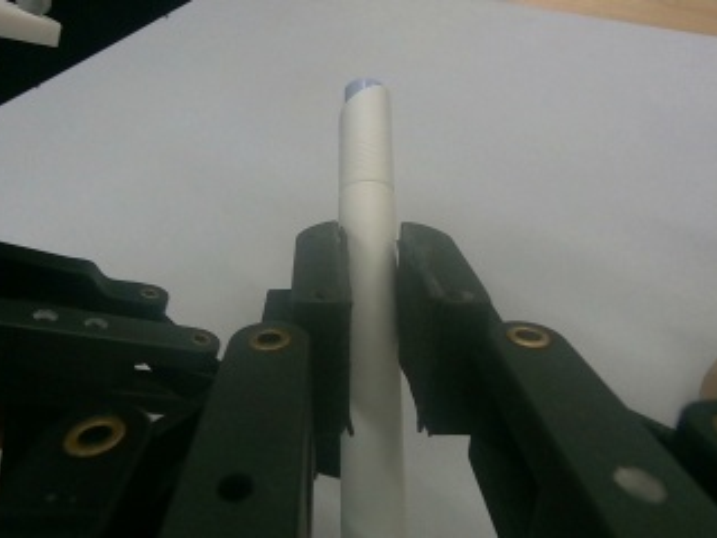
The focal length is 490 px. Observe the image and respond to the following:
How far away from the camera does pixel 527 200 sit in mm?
223

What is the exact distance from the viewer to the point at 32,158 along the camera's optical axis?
29.8cm

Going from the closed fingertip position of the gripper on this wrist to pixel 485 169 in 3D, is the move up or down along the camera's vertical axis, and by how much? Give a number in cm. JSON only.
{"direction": "up", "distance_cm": 5.5}

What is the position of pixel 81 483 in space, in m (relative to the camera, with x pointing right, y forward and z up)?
(-0.029, 0.049, -0.022)

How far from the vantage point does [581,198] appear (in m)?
0.220

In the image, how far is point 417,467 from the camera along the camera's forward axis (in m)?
0.155

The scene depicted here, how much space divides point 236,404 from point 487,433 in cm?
3.9

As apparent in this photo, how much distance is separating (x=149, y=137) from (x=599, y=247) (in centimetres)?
25.6

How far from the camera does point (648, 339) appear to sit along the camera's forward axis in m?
0.174

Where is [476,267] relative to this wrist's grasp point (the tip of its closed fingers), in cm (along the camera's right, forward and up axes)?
(4.5, 9.0, 0.7)

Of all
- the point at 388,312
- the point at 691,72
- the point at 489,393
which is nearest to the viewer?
the point at 489,393

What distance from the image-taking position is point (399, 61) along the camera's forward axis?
1.031 ft

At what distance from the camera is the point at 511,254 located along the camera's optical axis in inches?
8.07

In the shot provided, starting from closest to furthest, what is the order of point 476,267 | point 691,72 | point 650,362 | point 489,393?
point 489,393 < point 650,362 < point 476,267 < point 691,72

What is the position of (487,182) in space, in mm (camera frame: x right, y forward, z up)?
(61, 234, 41)

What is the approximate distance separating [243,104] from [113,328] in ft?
0.801

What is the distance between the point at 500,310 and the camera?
188 mm

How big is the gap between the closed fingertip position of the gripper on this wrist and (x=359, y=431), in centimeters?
3.7

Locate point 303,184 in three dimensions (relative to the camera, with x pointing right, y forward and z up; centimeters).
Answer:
(-2.8, 24.8, 4.3)

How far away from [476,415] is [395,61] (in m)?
0.284

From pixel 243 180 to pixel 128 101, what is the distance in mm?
138

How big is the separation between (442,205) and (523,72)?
11.9cm

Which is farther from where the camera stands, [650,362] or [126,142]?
[126,142]

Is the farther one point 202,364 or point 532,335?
point 202,364

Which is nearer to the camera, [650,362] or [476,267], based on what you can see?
[650,362]

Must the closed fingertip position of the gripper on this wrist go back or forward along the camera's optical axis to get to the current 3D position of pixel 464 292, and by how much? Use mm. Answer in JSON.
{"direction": "back", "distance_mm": 36}

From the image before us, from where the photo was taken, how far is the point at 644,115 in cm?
25.1
